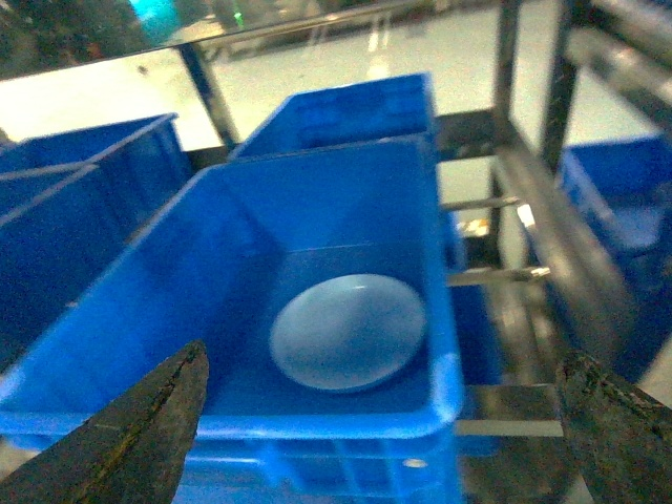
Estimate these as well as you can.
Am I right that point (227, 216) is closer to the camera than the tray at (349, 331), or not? no
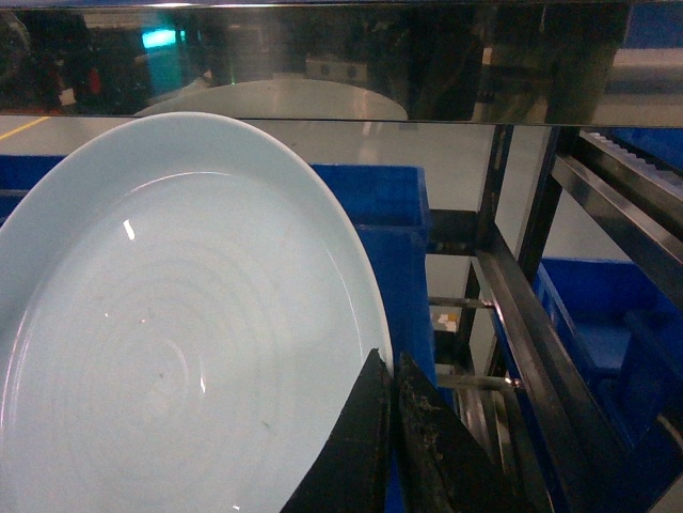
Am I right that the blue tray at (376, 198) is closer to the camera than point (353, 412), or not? no
